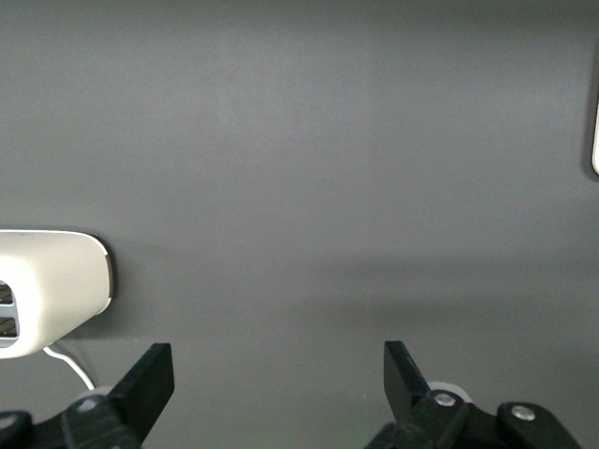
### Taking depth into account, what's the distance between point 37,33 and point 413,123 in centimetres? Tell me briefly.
About 55.3 centimeters.

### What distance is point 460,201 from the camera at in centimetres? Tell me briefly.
I'd estimate 54.0 centimeters.

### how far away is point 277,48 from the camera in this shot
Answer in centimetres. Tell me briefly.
Looks like 51.0 centimeters.

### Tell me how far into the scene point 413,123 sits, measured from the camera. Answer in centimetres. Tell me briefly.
Roughly 52.2 centimeters from the viewpoint.

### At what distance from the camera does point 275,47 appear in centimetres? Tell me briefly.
It's about 51.0 centimeters away.

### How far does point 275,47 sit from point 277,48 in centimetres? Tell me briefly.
About 0.3 centimeters apart.

